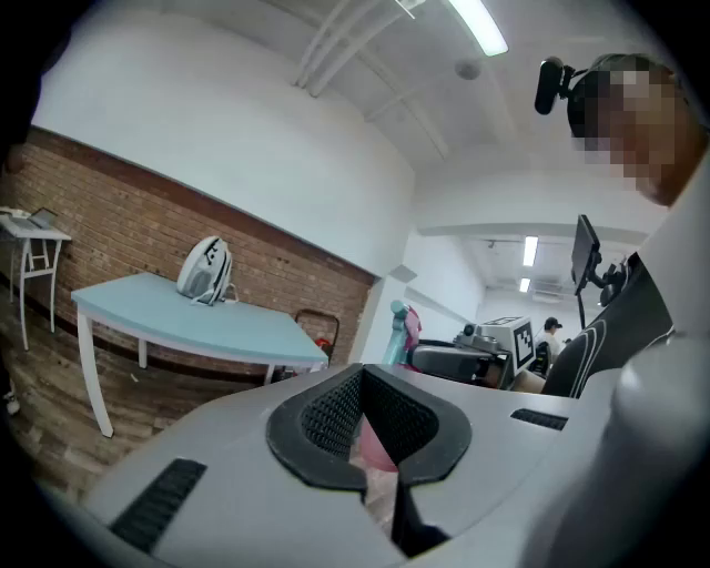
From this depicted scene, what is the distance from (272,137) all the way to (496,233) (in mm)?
2224

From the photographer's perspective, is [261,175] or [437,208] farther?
[437,208]

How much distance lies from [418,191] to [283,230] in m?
1.836

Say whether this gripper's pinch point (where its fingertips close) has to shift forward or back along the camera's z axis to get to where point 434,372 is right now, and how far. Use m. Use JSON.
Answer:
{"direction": "forward", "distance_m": 0.048}

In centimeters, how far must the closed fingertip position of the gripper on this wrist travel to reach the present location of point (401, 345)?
6.1

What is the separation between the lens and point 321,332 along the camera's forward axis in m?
1.734

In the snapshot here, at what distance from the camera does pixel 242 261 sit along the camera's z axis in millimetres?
1187

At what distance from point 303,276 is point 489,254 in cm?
411.4

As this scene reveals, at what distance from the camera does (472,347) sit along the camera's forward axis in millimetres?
202

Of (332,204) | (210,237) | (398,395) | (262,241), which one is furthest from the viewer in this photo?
(332,204)

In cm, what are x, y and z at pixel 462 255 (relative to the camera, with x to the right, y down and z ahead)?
(239.4, -62.8, 349.6)

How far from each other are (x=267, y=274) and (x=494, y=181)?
236.9 centimetres

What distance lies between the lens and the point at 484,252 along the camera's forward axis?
3.387 m

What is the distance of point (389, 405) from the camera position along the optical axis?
0.258ft

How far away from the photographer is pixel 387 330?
207.1 cm

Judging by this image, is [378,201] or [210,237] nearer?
[210,237]

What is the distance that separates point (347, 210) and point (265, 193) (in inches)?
30.24

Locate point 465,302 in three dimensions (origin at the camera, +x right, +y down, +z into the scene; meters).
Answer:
(2.861, 0.524, 4.035)

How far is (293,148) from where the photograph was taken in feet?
3.786

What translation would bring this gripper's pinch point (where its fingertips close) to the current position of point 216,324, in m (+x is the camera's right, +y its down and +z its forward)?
(-0.697, 0.150, 0.551)

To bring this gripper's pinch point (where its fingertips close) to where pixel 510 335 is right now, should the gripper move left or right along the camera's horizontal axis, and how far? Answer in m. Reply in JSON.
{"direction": "right", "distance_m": 0.181}

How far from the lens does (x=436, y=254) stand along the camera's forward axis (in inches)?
107.60

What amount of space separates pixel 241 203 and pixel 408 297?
7.949 feet

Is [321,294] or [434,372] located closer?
[434,372]

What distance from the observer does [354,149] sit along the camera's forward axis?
4.967 ft

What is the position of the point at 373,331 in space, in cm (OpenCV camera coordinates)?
(17.4, 57.1, 192.2)

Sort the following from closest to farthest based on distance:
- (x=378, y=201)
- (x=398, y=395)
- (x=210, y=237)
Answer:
(x=398, y=395), (x=210, y=237), (x=378, y=201)
